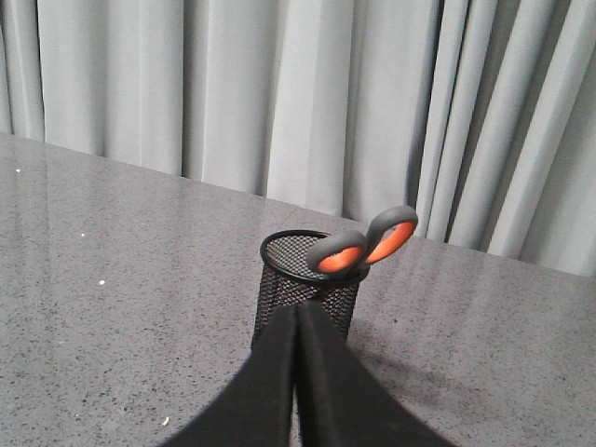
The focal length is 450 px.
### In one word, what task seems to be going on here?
Tidying

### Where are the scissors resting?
The scissors are in the black mesh cup.

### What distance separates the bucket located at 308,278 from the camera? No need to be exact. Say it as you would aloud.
thirty-one centimetres

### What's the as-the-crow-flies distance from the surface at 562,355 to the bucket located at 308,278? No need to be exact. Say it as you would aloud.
thirty-one centimetres

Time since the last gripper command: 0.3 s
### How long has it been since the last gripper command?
It has been 0.3 s since the last gripper command.

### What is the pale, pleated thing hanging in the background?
A curtain

